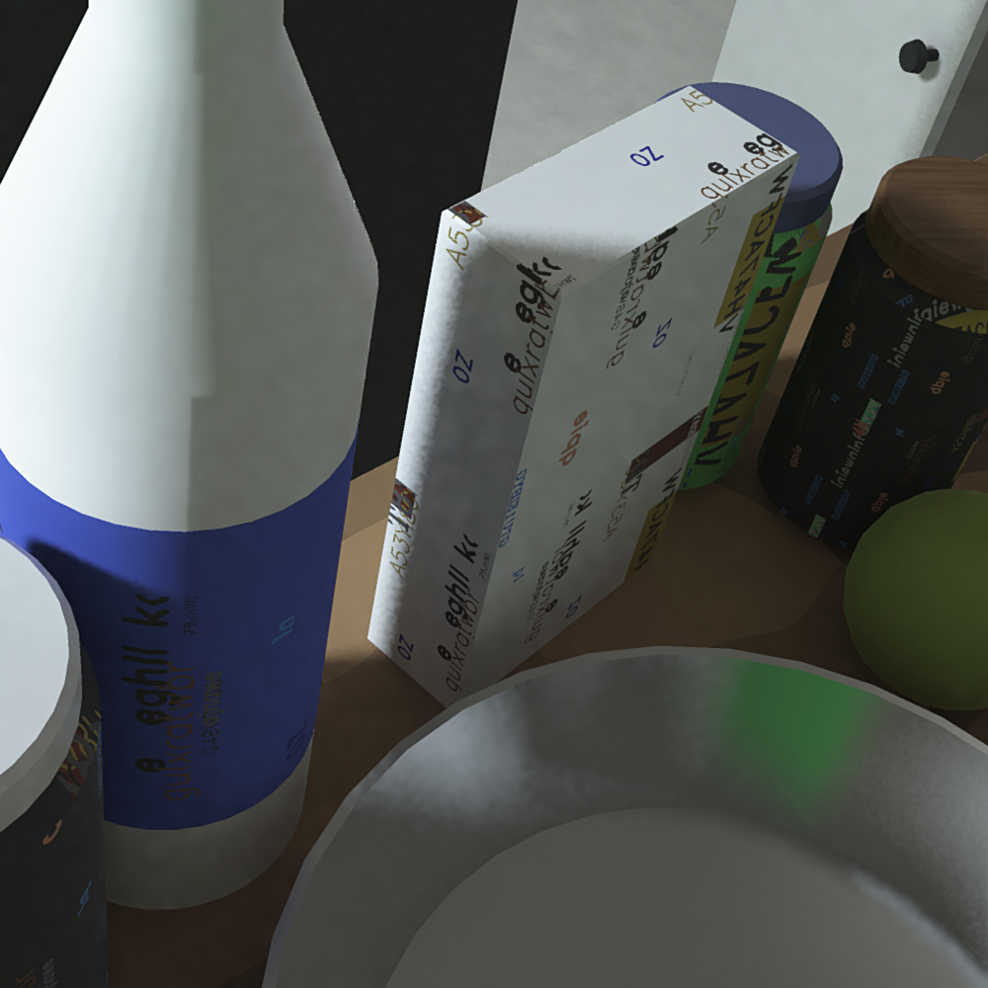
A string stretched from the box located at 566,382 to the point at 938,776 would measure 6.4 in.
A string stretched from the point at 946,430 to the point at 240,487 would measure 10.8 in.
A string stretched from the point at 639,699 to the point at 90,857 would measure 6.9 in.
